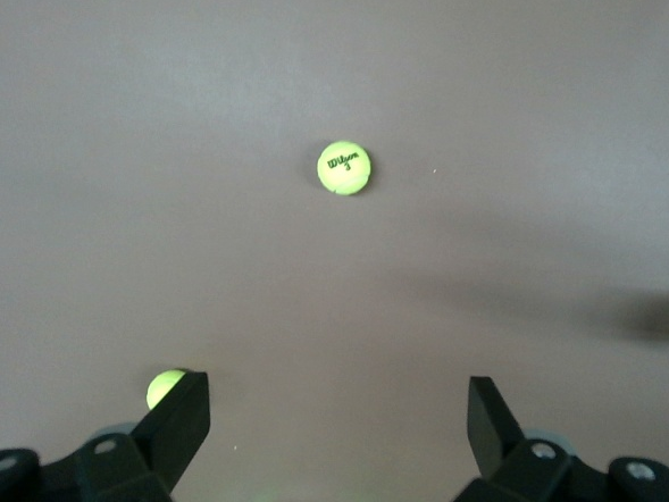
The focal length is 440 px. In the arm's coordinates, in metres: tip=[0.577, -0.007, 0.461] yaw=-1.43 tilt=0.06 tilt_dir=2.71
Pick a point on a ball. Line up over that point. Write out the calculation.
Ball: pixel (344, 164)
Where the gripper would land: (371, 230)
Gap right in the picture ≈ -0.031 m
Gap up in the picture ≈ 0.094 m
Picture right, in the arm's axes = (cos(yaw), sin(yaw)) = (cos(-1.43), sin(-1.43)) = (0.140, -0.990)
Picture up, in the arm's axes = (-sin(yaw), cos(yaw)) = (0.990, 0.140)
Move = gap right · picture right + gap up · picture up = -0.031 · (0.140, -0.990) + 0.094 · (0.990, 0.140) = (0.089, 0.044) m
New position = tip + move = (0.577, -0.007) + (0.089, 0.044) = (0.666, 0.037) m
Length of the move = √(0.089² + 0.044²) = 0.099 m
Lined up before moving (within 0.02 m)? 0.099 ≥ 0.02, so no
